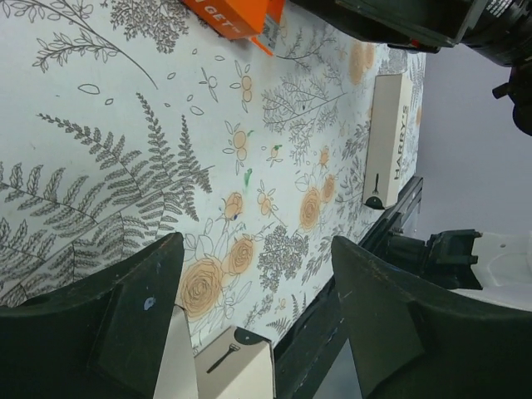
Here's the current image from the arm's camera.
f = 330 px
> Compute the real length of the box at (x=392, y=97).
I'd guess 0.167 m.
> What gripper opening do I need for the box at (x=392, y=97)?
0.047 m
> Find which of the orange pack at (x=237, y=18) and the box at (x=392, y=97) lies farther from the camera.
That would be the box.
